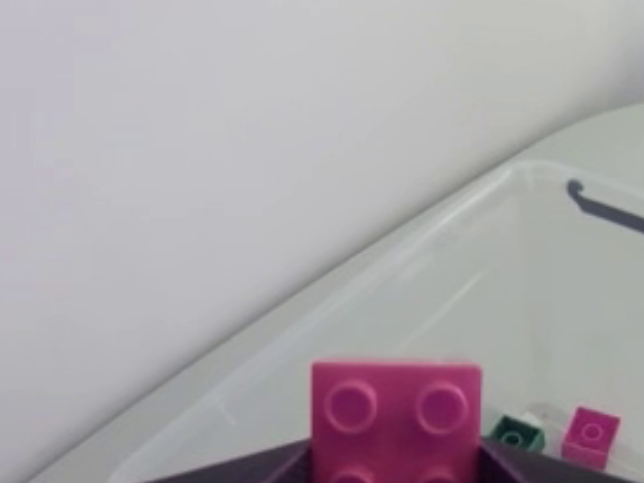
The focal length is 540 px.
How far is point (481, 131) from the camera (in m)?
0.61
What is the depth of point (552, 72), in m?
0.65
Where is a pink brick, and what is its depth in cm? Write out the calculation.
Position in the image: (396, 408)
Edge pixels: (311, 443), (477, 443)
Size in the image = 477 − 311 = 166 px
Actual size ≈ 3.1 cm
Distance from the camera = focal length × actual size / size in the image = 540 × 3.1 / 166 = 10.1 cm
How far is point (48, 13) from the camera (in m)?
0.28
